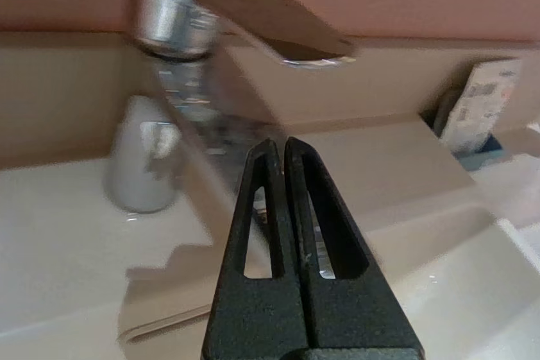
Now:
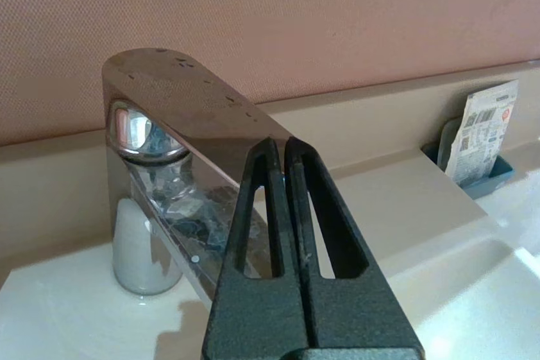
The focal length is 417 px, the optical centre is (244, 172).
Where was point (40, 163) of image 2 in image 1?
[43, 57]
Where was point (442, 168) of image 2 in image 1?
[437, 135]
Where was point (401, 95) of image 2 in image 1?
[413, 53]
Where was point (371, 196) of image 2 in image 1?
[368, 151]
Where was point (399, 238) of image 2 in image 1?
[392, 193]
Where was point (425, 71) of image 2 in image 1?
[439, 33]
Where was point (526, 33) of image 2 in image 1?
out of view
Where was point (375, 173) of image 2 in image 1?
[374, 131]
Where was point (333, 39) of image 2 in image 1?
out of view
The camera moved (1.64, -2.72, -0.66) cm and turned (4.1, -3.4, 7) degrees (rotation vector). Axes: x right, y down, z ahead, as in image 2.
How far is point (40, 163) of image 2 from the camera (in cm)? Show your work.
In image 1: (43, 57)
Lens distortion: small
With the camera's turn undone = (43, 57) rotated by (-4.1, 3.4, -7) degrees = (65, 114)
Parallax in y = 114 - 163 = -49 px
Pixels from centre = 114 - 172 = -58 px
Depth = (focal length * move down - pixels from centre * move ahead) / parallax = (417 * (-2.72) - (-58) * (-0.66)) / (-49) = (-1134.24 - 38.28) / (-49) = -1172.52 / (-49) = 23.9 cm
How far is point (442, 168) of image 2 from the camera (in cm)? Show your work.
In image 1: (437, 135)
Lens distortion: small
With the camera's turn undone = (437, 135) rotated by (-4.1, 3.4, -7) degrees = (462, 139)
Parallax in y = 139 - 168 = -29 px
Pixels from centre = 139 - 172 = -33 px
Depth = (focal length * move down - pixels from centre * move ahead) / parallax = (417 * (-2.72) - (-33) * (-0.66)) / (-29) = (-1134.24 - 21.78) / (-29) = -1156.02 / (-29) = 39.9 cm
